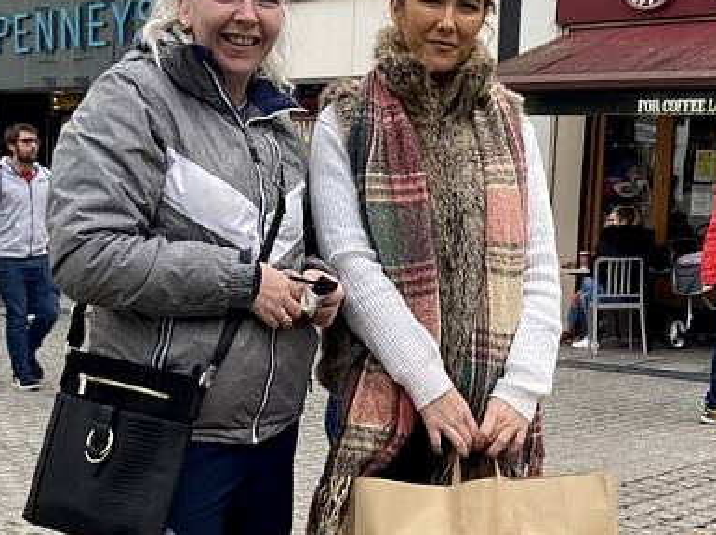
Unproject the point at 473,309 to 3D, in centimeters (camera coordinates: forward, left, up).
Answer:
(237, -23, -8)

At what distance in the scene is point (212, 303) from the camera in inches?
85.3

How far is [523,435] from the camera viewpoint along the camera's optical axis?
2.37 metres

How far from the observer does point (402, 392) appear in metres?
2.34

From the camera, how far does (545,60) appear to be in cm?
1252

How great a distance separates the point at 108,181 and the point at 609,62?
10.3 meters

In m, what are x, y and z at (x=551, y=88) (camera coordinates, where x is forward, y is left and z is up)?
(11.78, -1.86, 1.72)

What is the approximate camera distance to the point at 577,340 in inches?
485

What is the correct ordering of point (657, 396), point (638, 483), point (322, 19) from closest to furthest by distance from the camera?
point (638, 483)
point (657, 396)
point (322, 19)

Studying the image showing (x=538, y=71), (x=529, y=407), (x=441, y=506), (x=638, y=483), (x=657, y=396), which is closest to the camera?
(x=441, y=506)

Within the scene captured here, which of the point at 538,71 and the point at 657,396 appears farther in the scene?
the point at 538,71

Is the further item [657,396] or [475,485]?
[657,396]

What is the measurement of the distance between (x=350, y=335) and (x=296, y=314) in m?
0.22

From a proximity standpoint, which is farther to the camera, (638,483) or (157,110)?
(638,483)

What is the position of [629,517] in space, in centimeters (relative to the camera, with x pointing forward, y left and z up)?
(535, -122, -113)

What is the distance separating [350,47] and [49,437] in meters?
13.2

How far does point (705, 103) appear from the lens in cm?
1088

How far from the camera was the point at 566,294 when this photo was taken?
530 inches

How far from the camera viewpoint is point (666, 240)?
12.9 metres

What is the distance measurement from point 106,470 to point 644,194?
11.7 metres

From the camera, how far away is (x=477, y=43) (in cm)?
246

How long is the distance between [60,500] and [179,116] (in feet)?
2.47

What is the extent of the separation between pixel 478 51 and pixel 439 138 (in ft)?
0.66
